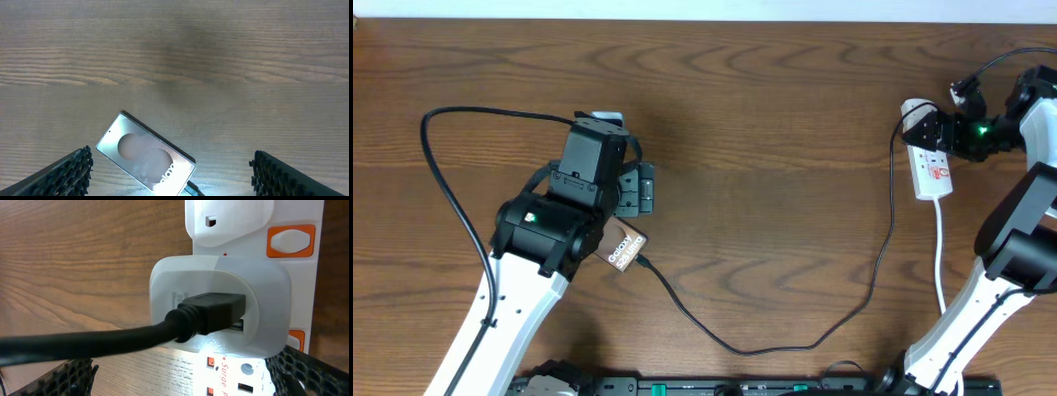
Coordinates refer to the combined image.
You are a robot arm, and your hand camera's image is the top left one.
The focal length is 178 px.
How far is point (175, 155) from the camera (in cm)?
29.9
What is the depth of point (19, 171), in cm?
30.8
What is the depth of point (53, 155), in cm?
31.2
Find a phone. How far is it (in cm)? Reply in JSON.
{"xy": [145, 155], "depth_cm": 30.1}
